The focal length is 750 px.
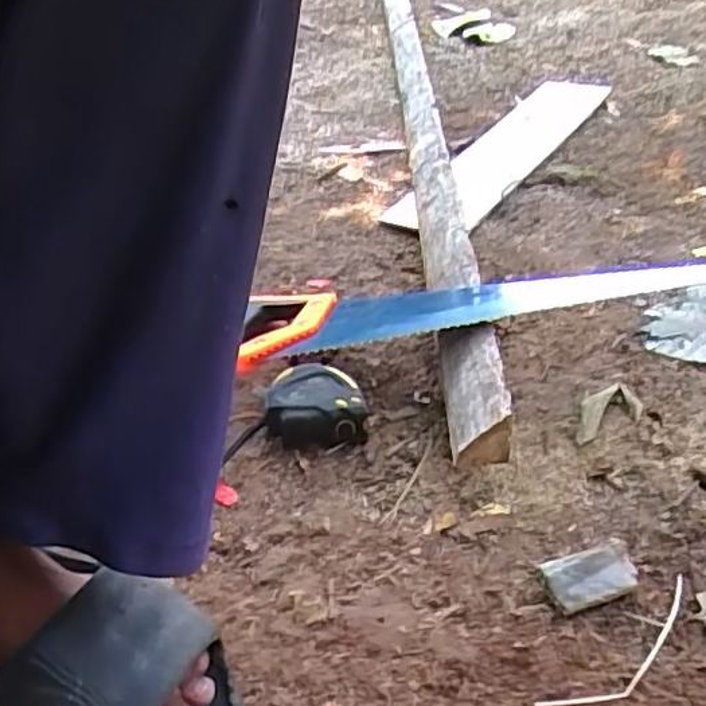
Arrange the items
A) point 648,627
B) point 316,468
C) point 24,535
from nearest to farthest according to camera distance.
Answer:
1. point 24,535
2. point 648,627
3. point 316,468

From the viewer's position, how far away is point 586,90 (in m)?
1.140

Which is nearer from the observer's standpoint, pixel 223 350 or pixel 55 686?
pixel 223 350

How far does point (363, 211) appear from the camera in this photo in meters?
0.921

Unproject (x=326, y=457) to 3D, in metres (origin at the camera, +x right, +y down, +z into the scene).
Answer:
(-0.022, 0.084, 0.596)

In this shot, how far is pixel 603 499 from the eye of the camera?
21.68 inches

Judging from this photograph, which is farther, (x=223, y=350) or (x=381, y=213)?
(x=381, y=213)

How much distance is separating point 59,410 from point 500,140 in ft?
2.872

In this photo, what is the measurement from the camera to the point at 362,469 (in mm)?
584

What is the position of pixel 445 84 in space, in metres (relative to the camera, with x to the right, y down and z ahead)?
(0.151, -0.440, 1.285)

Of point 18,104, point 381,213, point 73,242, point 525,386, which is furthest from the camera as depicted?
point 381,213

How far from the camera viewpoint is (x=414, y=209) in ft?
2.927

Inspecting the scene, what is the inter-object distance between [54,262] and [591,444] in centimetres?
44.2

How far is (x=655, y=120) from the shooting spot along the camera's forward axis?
3.622ft

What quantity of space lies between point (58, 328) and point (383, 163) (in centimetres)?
79.3

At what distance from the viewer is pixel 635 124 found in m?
1.090

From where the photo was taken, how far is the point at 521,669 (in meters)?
0.441

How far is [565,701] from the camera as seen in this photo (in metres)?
0.425

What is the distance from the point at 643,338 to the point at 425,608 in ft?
1.183

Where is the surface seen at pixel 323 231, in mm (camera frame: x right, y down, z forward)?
(-36, -140, 892)

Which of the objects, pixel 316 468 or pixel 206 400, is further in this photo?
pixel 316 468

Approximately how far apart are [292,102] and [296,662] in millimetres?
979

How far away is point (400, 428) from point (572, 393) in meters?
0.149
